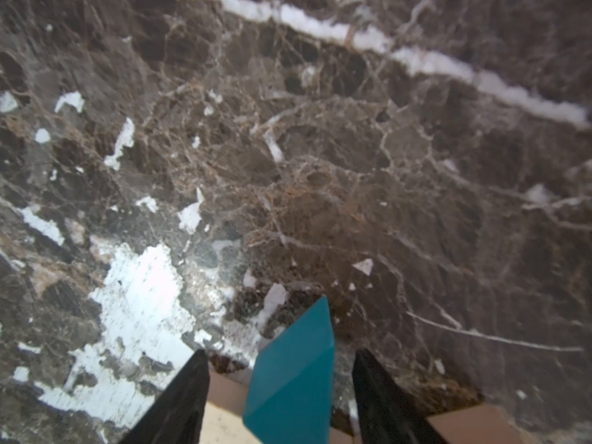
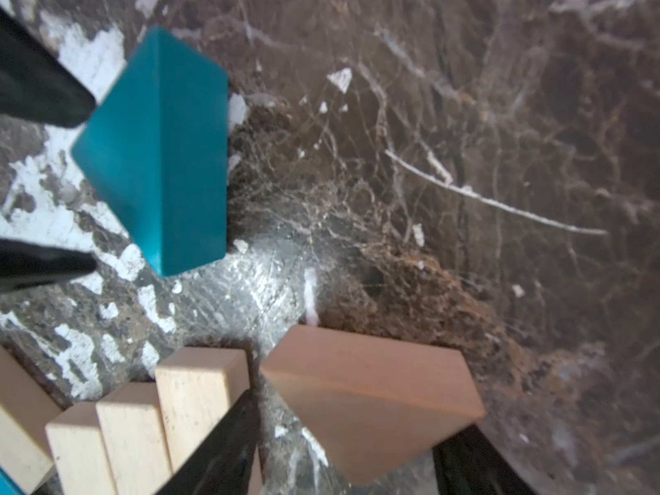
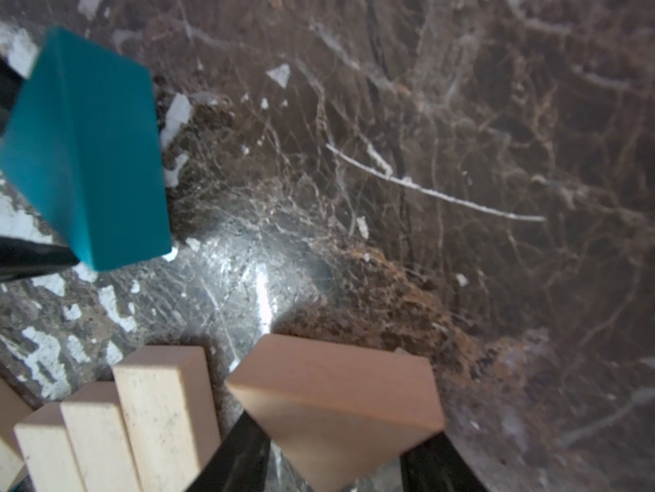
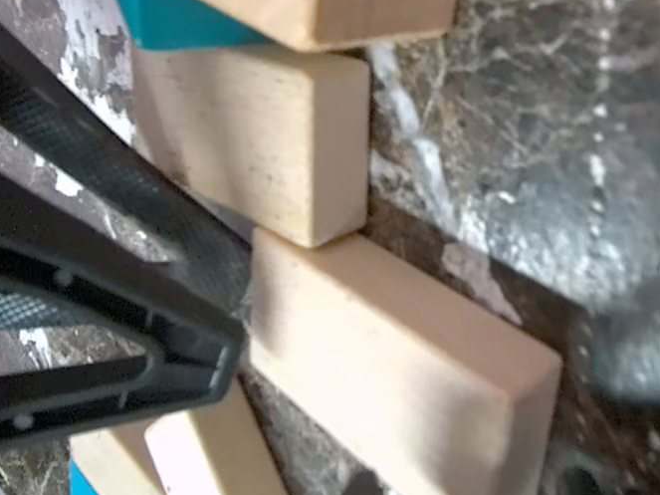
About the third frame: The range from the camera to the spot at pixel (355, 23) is 3 in.
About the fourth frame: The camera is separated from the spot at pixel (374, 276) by 5 in.
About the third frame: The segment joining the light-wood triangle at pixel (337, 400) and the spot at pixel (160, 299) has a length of 3 in.
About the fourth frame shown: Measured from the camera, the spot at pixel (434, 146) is 4 in away.
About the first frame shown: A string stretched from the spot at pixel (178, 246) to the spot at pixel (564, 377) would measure 6 in.
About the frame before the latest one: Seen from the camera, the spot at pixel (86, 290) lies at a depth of 5 in.
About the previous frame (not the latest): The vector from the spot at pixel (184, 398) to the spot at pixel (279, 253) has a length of 2 in.
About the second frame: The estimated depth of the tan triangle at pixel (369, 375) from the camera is 3 in.
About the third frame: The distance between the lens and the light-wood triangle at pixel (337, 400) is 3 in.
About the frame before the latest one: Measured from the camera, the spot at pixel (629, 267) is 3 in away.
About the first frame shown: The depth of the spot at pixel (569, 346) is 4 in.
